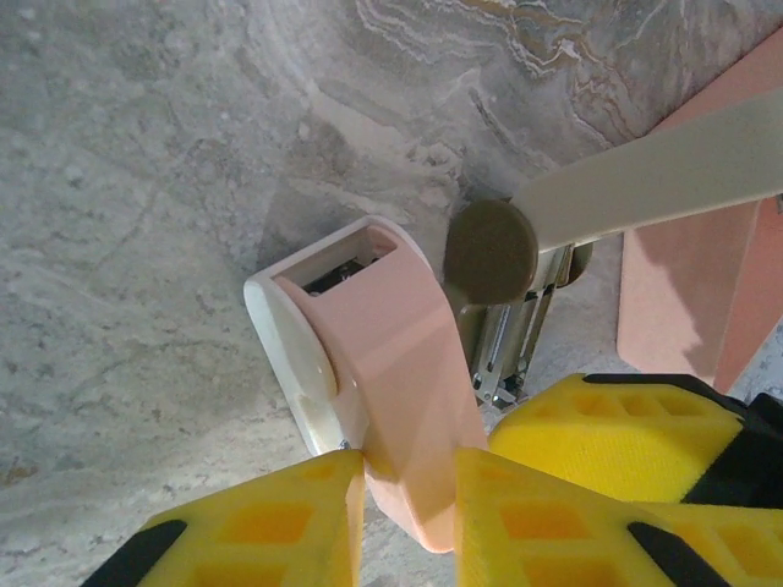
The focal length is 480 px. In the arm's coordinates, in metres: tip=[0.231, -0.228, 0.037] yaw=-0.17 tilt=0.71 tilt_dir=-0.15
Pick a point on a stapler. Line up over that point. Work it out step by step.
Stapler: pixel (392, 367)
Going straight down, the gripper lands at: (404, 474)
Gap right in the picture ≈ -0.005 m
Gap up in the picture ≈ 0.028 m
Picture right, in the arm's axes = (cos(yaw), sin(yaw)) = (cos(-0.17), sin(-0.17)) = (0.986, -0.169)
Picture up, in the arm's axes = (-sin(yaw), cos(yaw)) = (0.169, 0.986)
Move = gap right × picture right + gap up × picture up = -0.005 × (0.986, -0.169) + 0.028 × (0.169, 0.986) = (0.000, 0.028) m
Target = tip + move = (0.231, -0.228) + (0.000, 0.028) = (0.231, -0.200) m
Length of the move = √(0.000² + 0.028²) = 0.028 m
Lined up before the move (within 0.02 m)? 0.028 ≥ 0.02, so no
